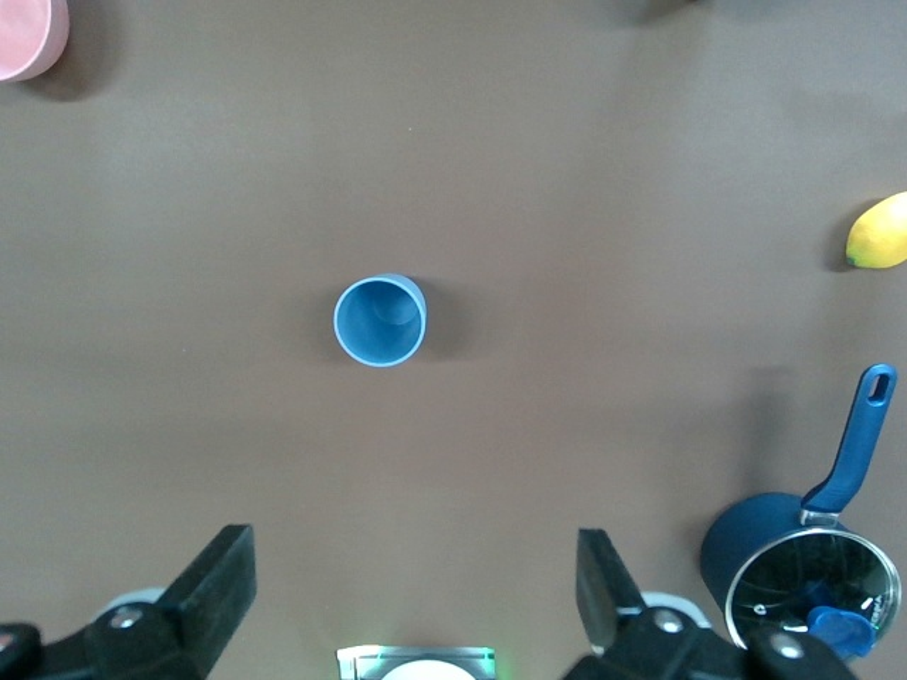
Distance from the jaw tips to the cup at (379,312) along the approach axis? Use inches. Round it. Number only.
17
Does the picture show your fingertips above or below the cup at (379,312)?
below
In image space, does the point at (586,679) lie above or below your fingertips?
below
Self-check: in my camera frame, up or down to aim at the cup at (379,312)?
up
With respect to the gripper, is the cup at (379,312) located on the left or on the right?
left
